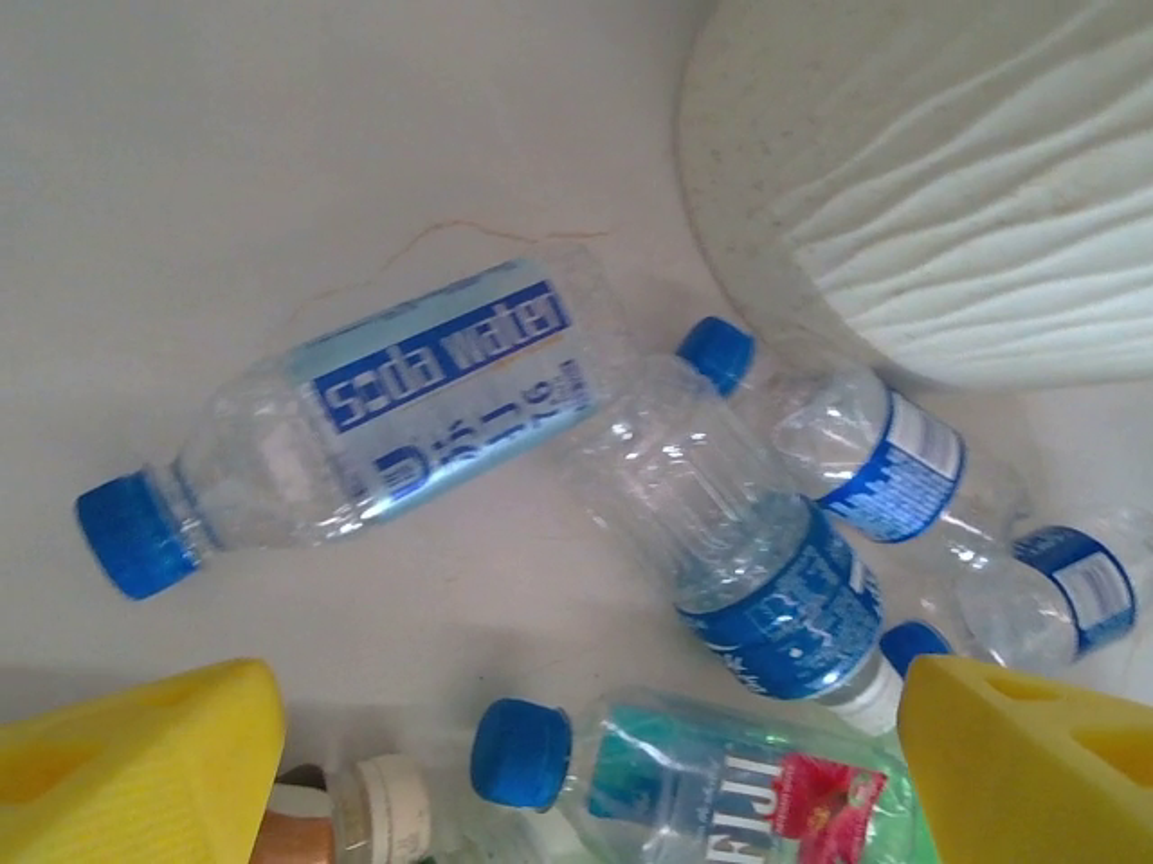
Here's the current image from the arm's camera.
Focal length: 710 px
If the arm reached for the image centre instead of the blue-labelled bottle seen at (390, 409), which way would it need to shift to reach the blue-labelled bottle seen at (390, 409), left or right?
left
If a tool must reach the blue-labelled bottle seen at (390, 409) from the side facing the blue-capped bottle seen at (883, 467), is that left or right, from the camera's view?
right
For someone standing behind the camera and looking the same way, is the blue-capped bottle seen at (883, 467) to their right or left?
right
